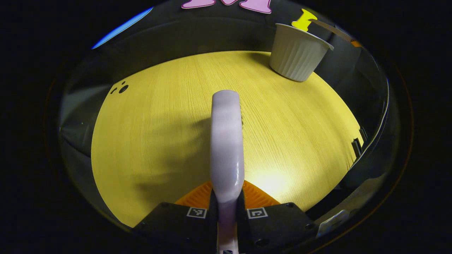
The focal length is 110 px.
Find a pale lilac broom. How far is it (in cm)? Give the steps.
Position in the image: (226, 141)
Endpoints: (209, 171), (244, 171)
Size in pixels = 244 - 209 = 35 px
Real size ≈ 3.4 cm
Depth = focal length * real size / size in pixels = 110 * 3.4 / 35 = 10.7 cm
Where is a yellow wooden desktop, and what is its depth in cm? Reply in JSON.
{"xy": [159, 123], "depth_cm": 21.8}
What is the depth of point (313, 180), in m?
0.172
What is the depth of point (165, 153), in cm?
18.9
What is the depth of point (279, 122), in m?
0.238
